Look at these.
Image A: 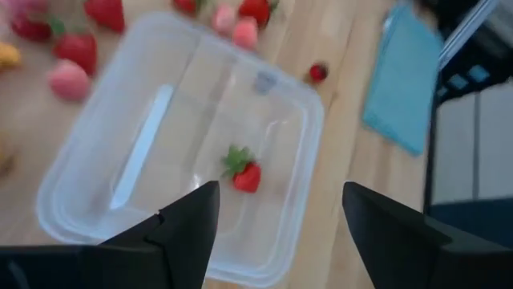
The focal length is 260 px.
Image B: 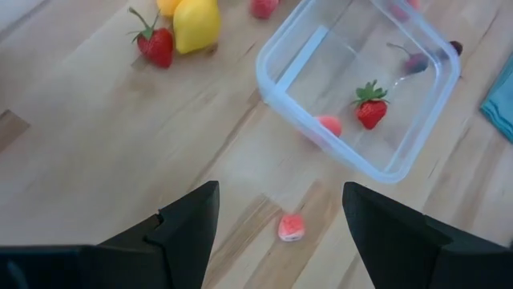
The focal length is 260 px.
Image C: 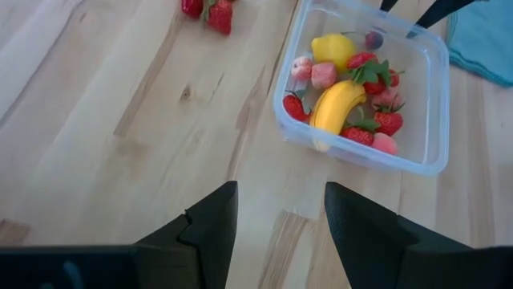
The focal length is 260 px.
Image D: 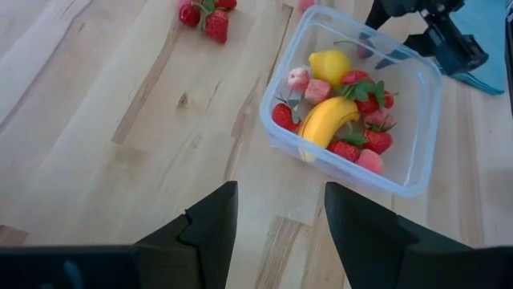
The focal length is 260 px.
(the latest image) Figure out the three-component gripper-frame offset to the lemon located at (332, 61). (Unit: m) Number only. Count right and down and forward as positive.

[+0.073, -0.045, +0.215]

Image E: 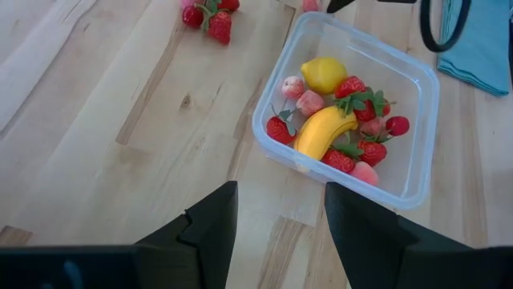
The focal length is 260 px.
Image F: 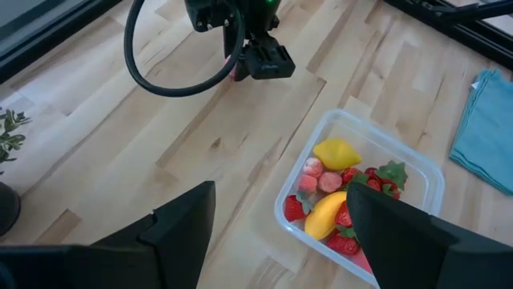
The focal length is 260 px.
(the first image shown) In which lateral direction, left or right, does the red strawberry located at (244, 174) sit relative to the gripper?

left

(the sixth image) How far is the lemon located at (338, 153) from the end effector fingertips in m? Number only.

0.250

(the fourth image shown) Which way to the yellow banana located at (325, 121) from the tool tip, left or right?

right

